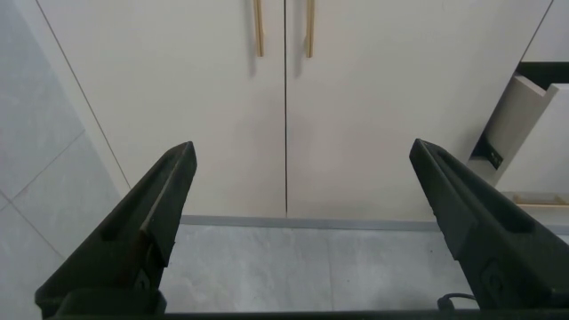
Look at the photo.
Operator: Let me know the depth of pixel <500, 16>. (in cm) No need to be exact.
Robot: 45 cm.
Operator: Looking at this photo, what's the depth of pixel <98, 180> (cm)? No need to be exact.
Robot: Estimated at 67 cm.
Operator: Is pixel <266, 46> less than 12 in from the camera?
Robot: no
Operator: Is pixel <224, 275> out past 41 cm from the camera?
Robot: yes
